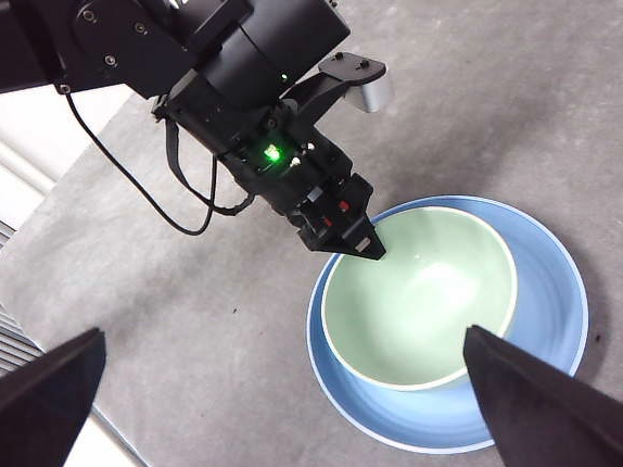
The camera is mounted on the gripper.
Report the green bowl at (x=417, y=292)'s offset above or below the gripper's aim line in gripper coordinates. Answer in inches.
4.6 inches down.
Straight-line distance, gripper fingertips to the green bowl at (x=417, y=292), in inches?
~11.1 inches.
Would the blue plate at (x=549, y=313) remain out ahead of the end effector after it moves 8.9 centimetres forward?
Yes.
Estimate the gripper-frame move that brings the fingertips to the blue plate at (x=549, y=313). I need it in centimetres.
18.3 centimetres right, 10.8 centimetres down, 19.0 centimetres forward.
